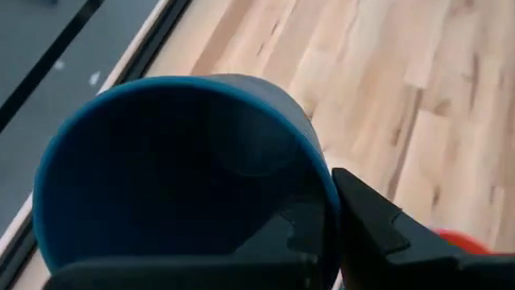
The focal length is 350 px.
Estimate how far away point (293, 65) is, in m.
0.48
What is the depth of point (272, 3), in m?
0.51
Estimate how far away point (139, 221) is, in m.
0.12
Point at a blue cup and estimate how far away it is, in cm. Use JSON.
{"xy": [175, 163], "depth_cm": 15.2}
